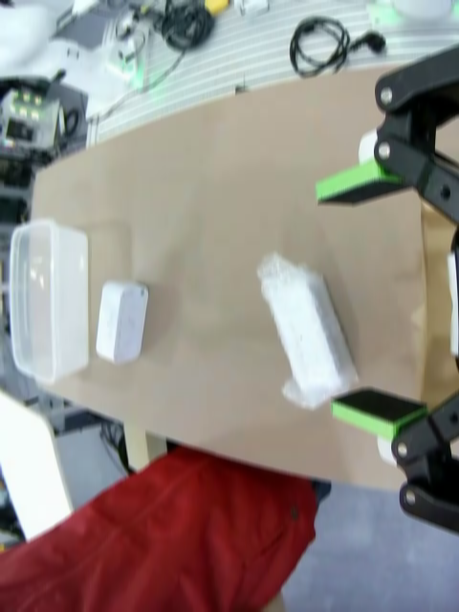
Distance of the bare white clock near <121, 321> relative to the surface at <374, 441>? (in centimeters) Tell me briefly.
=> Around 43 centimetres, point to point.
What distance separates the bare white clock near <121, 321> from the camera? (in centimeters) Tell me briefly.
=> 56 centimetres, roughly.
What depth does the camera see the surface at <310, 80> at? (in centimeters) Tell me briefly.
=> Around 44 centimetres.
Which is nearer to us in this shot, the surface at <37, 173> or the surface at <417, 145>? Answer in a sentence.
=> I'd say the surface at <417, 145>.
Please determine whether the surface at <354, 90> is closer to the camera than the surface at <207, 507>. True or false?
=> True
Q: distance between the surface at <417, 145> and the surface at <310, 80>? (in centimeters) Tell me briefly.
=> About 46 centimetres, straight-line.
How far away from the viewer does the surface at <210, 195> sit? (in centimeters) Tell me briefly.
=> 53 centimetres or so.
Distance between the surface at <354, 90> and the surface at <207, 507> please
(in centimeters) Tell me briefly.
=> Around 66 centimetres.
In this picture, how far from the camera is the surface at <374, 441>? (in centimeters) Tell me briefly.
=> Close to 42 centimetres.
